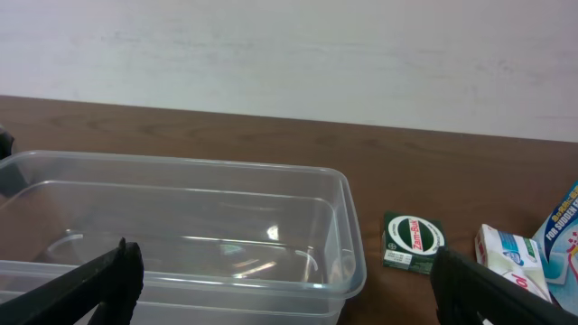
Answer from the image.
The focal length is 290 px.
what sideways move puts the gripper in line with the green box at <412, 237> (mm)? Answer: Right 128 millimeters
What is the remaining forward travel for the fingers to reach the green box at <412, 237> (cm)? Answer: 17 centimeters
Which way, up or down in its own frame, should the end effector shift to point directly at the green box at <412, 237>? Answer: Down
